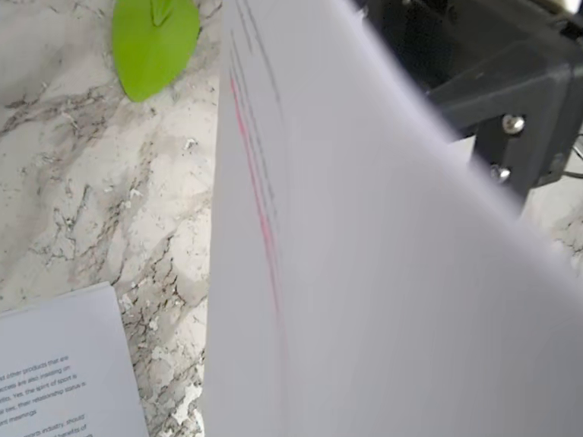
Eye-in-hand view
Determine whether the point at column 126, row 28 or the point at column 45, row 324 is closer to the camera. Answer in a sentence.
Between the point at column 126, row 28 and the point at column 45, row 324, the lens is nearest to the point at column 45, row 324.
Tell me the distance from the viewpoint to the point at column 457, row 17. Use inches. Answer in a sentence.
Measured from the camera, the point at column 457, row 17 is 7.9 in away.
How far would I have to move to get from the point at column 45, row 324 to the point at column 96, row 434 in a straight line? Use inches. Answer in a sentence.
The real-world distance between the point at column 45, row 324 and the point at column 96, row 434 is approximately 3.0 in.
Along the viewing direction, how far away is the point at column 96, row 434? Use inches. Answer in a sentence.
The z-distance from the camera to the point at column 96, row 434 is 13.6 in.
